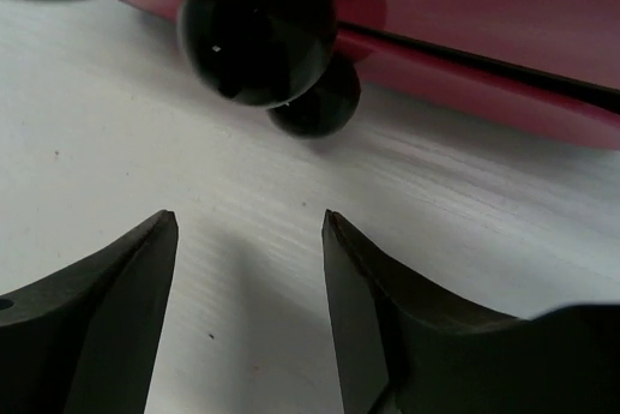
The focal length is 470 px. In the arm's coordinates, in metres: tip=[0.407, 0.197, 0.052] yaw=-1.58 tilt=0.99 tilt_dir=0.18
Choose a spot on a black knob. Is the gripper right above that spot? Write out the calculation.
Black knob: pixel (257, 15)
Where the gripper would land: (280, 220)
Error right in the image ≈ 0.023 m, ignoring height (the point only appears left of the landing spot because of the viewpoint)
Error up in the image ≈ 0.040 m
Image right, in the arm's axes = (cos(yaw), sin(yaw)) = (cos(-1.58), sin(-1.58)) = (-0.009, -1.000)
Image up, in the arm's axes = (-sin(yaw), cos(yaw)) = (1.000, -0.009)
Move = error right × image right + error up × image up = 0.023 × (-0.009, -1.000) + 0.040 × (1.000, -0.009) = (0.040, -0.023) m
Goal = tip + move = (0.407, 0.197) + (0.040, -0.023) = (0.447, 0.174) m
Length of the move = √(0.040² + (-0.023)²) = 0.046 m
Lined up (within 0.02 m)? 0.046 ≥ 0.02, so no
